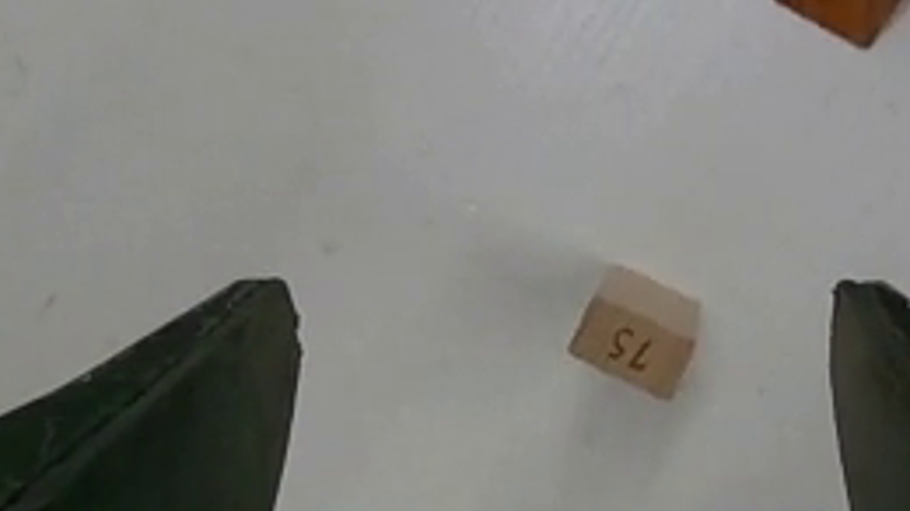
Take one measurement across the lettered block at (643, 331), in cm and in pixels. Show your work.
Real size ≈ 2.5 cm
Opposite edges: (588, 304), (692, 356)
Size in the image = √((692 - 588)² + (356 - 304)²) = 116 px
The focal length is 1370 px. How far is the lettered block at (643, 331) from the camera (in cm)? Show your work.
Depth = focal length × real size / size in the image = 1370 × 2.5 / 116 = 29.5 cm
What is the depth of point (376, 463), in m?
0.373
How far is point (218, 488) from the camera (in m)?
0.122
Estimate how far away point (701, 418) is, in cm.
36.7
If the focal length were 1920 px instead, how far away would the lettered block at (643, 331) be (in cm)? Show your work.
Depth = focal length × real size / size in the image = 1920 × 2.5 / 116 = 41.4 cm
